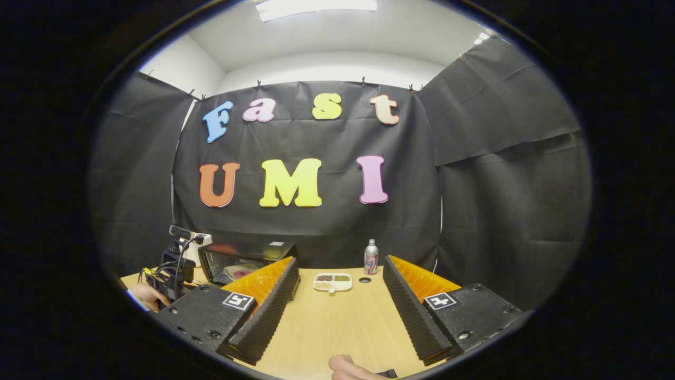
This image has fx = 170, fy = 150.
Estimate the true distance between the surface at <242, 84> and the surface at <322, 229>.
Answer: 142.7 centimetres.
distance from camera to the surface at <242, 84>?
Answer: 93.3 centimetres.
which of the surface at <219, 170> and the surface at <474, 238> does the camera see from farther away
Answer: The surface at <219, 170>.
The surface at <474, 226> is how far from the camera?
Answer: 60.8 centimetres.
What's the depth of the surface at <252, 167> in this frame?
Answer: 88.1 centimetres.
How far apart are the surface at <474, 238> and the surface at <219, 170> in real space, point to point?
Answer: 146.4 centimetres.
